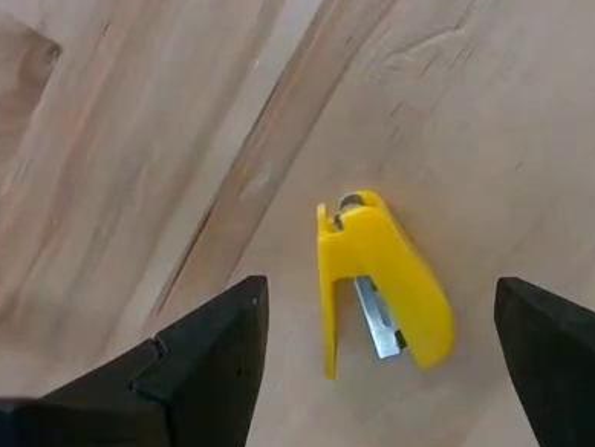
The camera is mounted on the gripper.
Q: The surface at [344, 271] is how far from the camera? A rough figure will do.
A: Approx. 11 centimetres
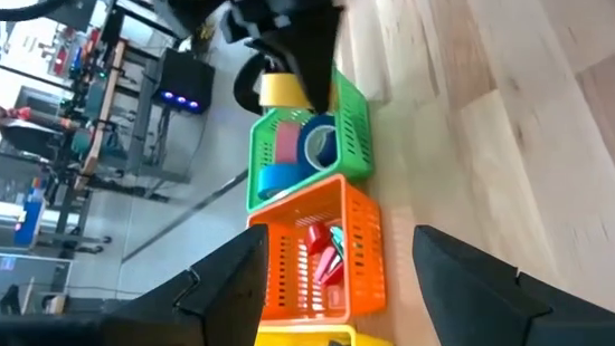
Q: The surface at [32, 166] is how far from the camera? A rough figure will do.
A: Approx. 334 centimetres
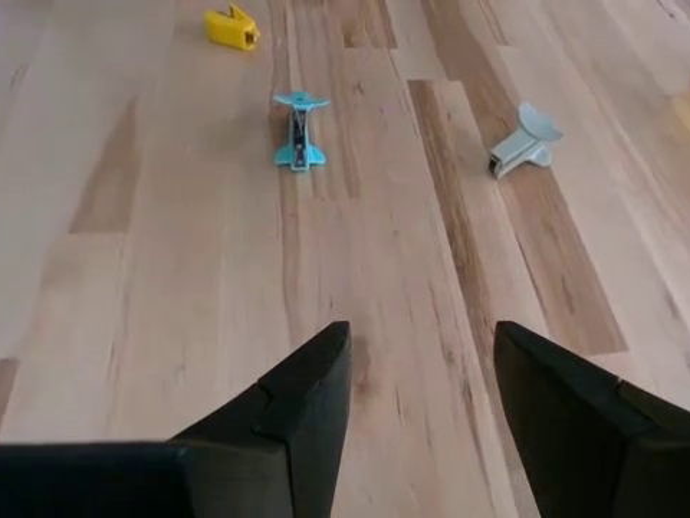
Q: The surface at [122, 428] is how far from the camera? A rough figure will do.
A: Approx. 22 centimetres
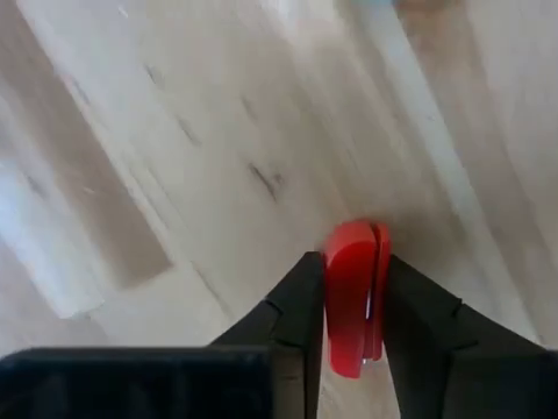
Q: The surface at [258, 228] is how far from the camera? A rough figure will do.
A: Approx. 11 centimetres
